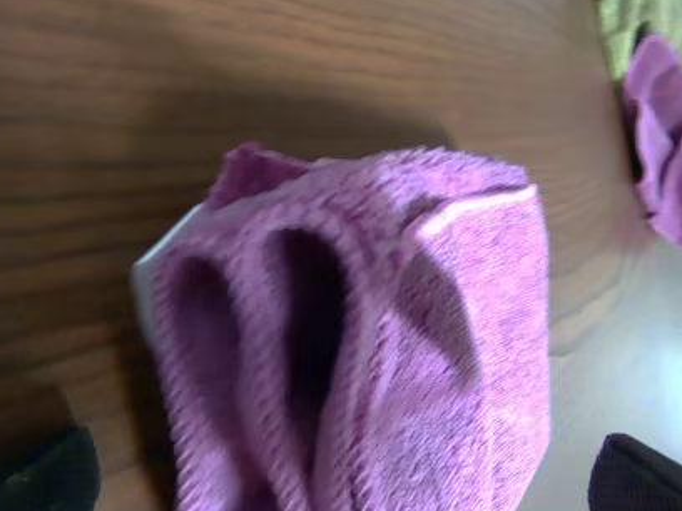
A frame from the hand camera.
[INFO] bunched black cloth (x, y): not in the image
